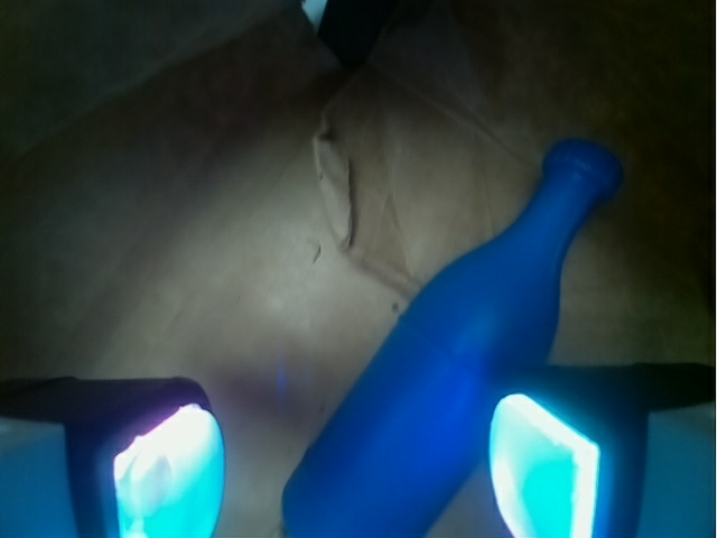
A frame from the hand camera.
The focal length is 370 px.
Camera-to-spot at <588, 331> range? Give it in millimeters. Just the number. 102
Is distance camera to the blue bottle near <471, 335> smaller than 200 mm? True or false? true
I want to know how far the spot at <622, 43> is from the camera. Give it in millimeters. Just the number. 79
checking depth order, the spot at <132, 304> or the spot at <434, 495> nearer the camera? spot at <434, 495>
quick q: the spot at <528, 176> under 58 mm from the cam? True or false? false
